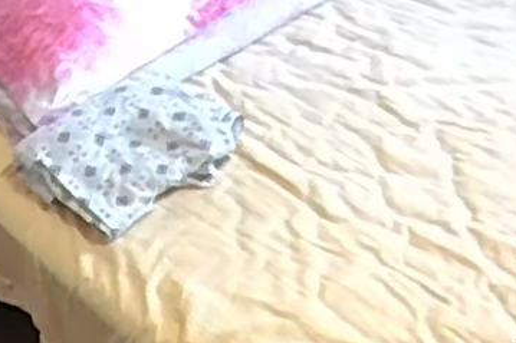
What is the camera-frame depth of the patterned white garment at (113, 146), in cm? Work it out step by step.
Edges: (47, 203), (222, 99)
True span across the view ≈ 30.9 cm
Span in pixels = √((222 − 47)² + (203 − 99)²) = 204 px
Focal length ≈ 860 px
Depth = focal length × true span ÷ span in pixels = 860 × 30.9 ÷ 204 = 130.3 cm
